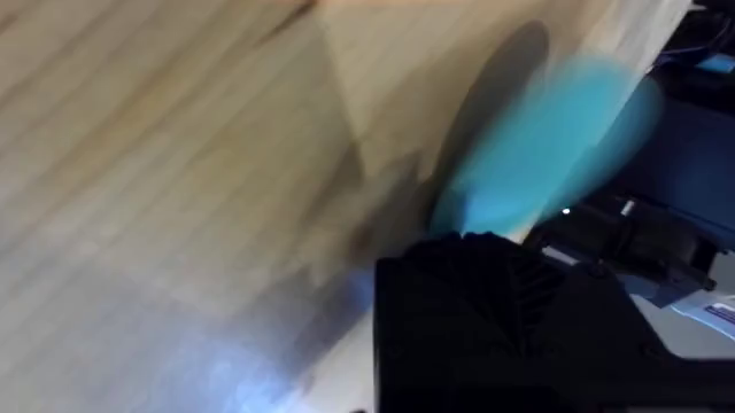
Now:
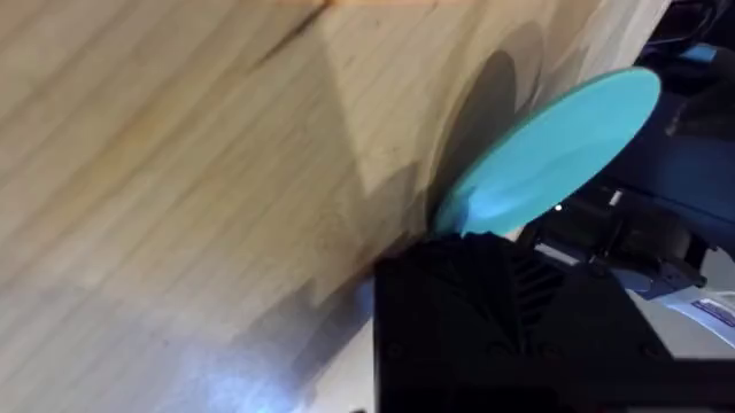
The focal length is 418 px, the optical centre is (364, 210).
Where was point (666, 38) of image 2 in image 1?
[683, 47]
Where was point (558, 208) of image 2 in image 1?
[566, 211]
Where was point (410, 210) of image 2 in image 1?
[412, 199]
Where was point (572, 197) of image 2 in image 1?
[581, 202]
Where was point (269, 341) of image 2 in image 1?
[269, 317]
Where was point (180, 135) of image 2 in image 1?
[187, 105]
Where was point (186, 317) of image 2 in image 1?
[189, 284]
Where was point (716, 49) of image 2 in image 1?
[733, 60]
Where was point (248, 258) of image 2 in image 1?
[250, 232]
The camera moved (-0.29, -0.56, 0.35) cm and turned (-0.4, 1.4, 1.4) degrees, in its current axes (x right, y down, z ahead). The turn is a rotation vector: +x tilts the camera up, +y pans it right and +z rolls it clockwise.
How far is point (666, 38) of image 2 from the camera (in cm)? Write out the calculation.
Match in image 1: (683, 47)
Lens distortion: small
Corrected for the turn = (683, 47) rotated by (0.4, -1.4, -1.4) degrees = (664, 39)
Disparity in x = 664 - 666 = -2 px, too small to triangulate
Estimated depth ≈ 105.6 cm
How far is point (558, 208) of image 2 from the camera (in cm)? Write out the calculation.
Match in image 1: (566, 211)
Lens distortion: small
Corrected for the turn = (566, 211) rotated by (0.4, -1.4, -1.4) degrees = (553, 203)
Disparity in x = 553 - 558 = -5 px, too small to triangulate
Estimated depth ≈ 45.7 cm
